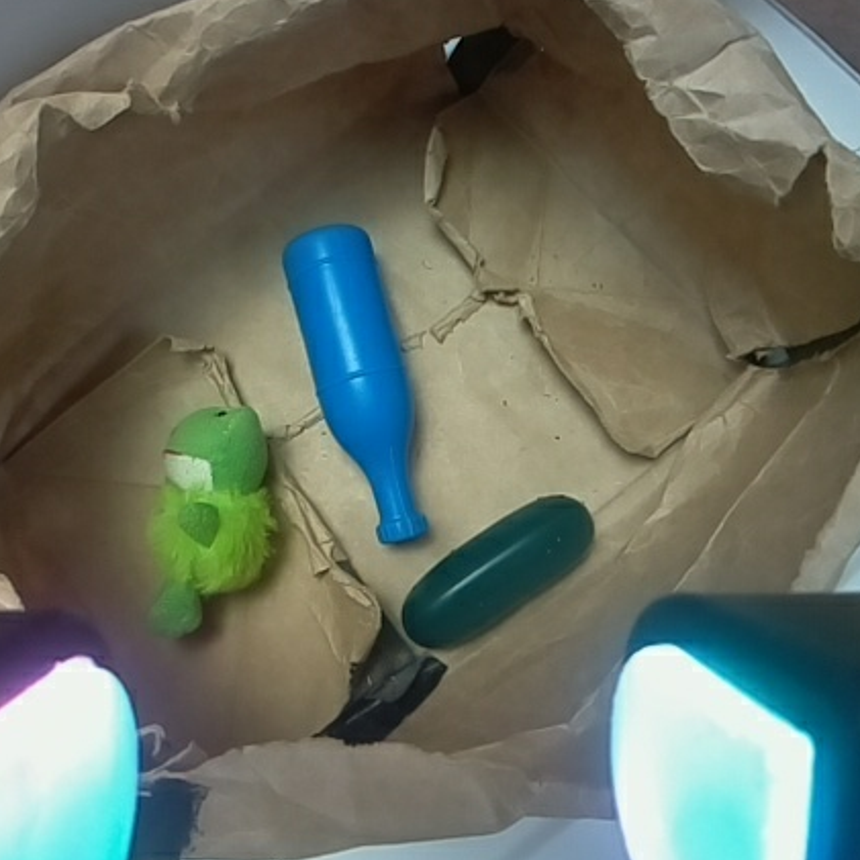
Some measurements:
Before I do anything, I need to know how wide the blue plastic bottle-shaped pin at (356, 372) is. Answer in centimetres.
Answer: 3.1 cm
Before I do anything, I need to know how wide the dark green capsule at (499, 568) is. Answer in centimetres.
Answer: 2.9 cm
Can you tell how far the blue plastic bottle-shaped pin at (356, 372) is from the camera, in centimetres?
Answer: 22.6 cm
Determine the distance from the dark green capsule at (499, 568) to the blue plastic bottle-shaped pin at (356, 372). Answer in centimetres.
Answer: 8.0 cm
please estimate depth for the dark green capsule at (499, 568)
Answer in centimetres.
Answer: 22.1 cm
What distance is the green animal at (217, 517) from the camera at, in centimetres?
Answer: 21.5 cm
